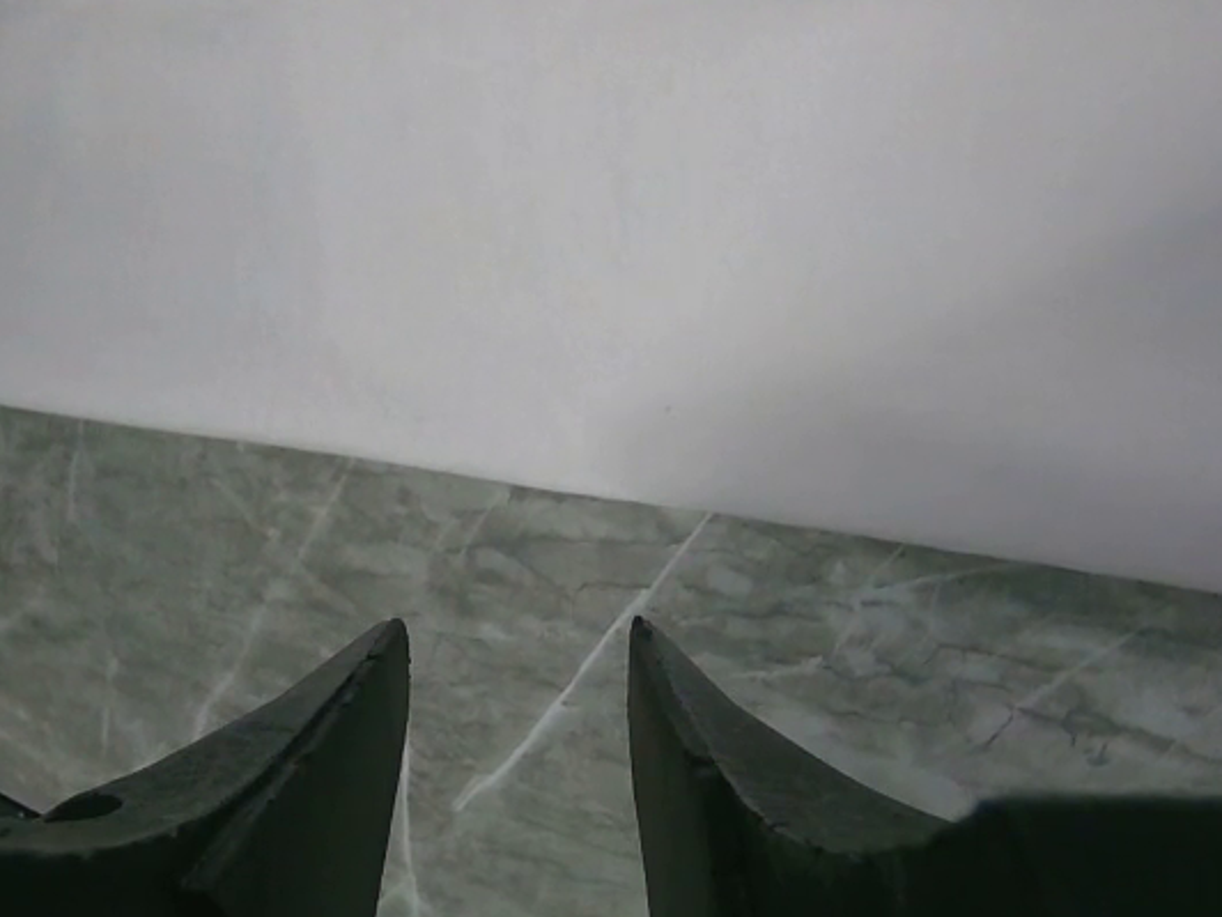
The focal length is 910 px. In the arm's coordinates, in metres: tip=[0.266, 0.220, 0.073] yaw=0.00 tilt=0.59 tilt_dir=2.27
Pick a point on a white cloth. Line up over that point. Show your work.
White cloth: pixel (892, 263)
Going straight down, the gripper lands at: (634, 509)
Offset right in the image ≈ 0.046 m
Offset up in the image ≈ 0.055 m
Image right, in the arm's axes = (cos(yaw), sin(yaw)) = (cos(0.00), sin(0.00)) = (1.000, 0.000)
Image up, in the arm's axes = (-sin(yaw), cos(yaw)) = (0.000, 1.000)
Move = offset right · image right + offset up · image up = 0.046 · (1.000, 0.000) + 0.055 · (0.000, 1.000) = (0.046, 0.055) m
Target = tip + move = (0.266, 0.220) + (0.046, 0.055) = (0.312, 0.275) m
Distance to move = √(0.046² + 0.055²) = 0.072 m
Already lined up (within 0.02 m)? 0.072 ≥ 0.02, so no
